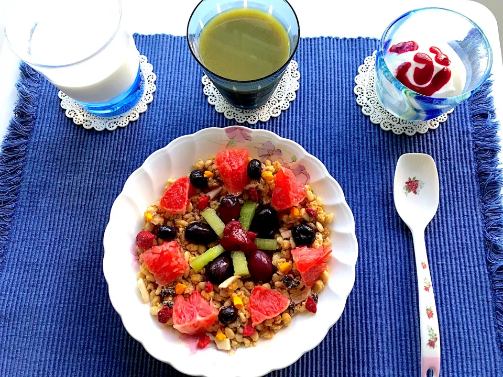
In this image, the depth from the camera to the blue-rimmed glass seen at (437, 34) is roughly 499 millimetres.
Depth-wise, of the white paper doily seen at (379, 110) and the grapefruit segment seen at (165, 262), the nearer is the grapefruit segment.
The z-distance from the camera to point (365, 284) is 482 millimetres.
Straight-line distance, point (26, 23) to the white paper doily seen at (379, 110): 293 millimetres.
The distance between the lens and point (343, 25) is 548 millimetres.
